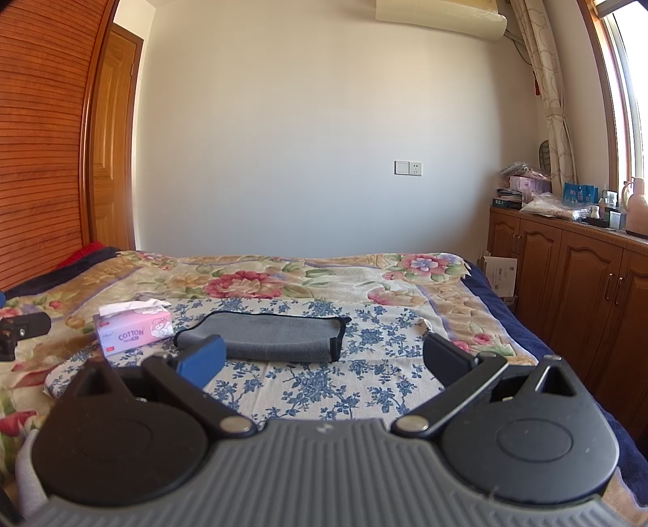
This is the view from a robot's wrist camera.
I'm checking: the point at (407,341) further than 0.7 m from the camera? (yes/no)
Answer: No.
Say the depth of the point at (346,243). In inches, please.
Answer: 74
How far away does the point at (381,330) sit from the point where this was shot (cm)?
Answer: 59
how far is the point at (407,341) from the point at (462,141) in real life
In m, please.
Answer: 1.61
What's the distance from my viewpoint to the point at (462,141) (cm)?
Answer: 165
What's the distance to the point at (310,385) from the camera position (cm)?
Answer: 41
